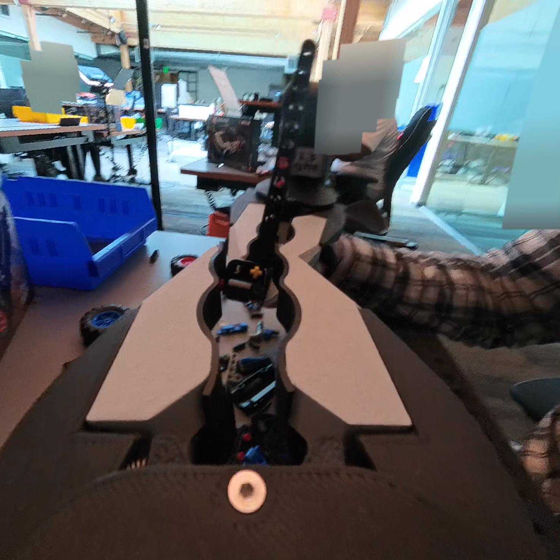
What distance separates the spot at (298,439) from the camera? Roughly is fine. 24 cm
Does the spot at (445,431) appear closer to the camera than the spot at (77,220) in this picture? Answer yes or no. yes
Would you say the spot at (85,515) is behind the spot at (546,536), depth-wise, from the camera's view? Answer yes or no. no
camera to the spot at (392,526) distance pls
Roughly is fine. 5 cm
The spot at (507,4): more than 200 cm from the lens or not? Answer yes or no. yes
